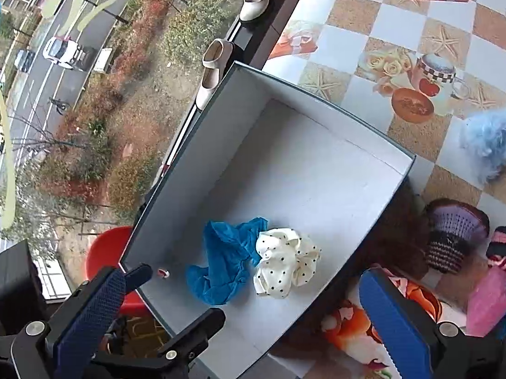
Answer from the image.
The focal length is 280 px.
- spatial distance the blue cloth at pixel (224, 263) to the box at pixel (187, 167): 13 centimeters
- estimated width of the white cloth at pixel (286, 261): 6 centimeters
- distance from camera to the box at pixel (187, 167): 33 centimeters
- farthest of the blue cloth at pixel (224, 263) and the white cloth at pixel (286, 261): the blue cloth
